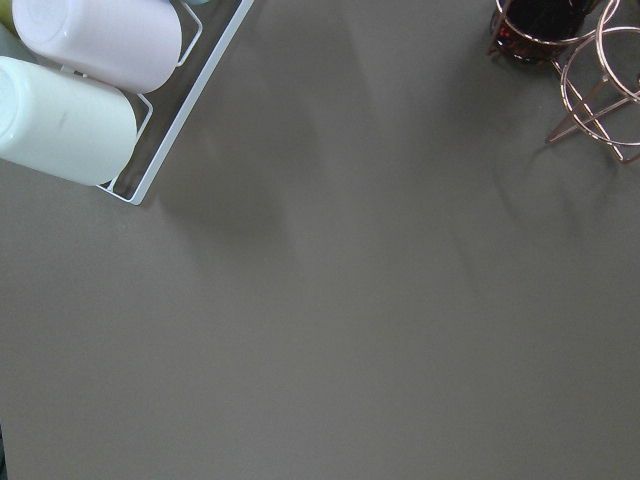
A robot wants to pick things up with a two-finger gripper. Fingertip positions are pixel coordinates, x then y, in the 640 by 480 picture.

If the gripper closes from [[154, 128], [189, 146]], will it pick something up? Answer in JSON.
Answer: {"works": true}

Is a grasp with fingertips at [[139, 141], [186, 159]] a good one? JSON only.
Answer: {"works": false, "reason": "blocked"}

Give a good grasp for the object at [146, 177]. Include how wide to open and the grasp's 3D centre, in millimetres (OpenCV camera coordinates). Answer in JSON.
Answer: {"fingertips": [[162, 129], [184, 140]], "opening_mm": 25, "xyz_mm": [-134, -99, 426]}

